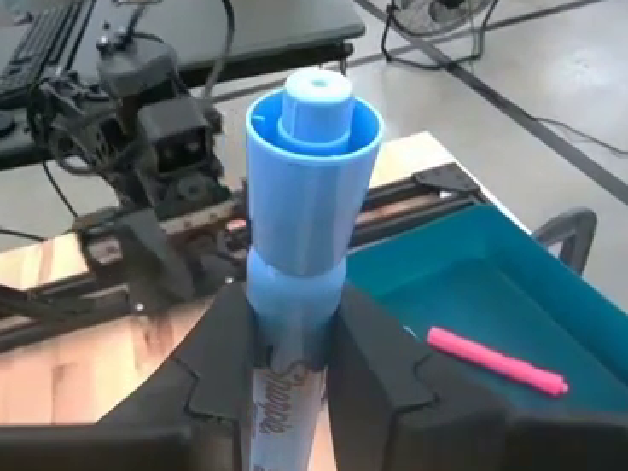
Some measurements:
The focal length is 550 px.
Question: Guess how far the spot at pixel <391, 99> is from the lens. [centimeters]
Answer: 269.8 centimeters.

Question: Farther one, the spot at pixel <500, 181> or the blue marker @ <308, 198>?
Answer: The spot at pixel <500, 181>.

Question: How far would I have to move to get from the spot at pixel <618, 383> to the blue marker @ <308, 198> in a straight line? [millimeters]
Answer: 548 millimeters.

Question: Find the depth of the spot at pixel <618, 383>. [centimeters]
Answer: 53.8 centimeters.

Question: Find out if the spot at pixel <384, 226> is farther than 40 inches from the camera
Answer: No.

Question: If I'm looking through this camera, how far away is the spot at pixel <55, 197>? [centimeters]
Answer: 221.9 centimeters.

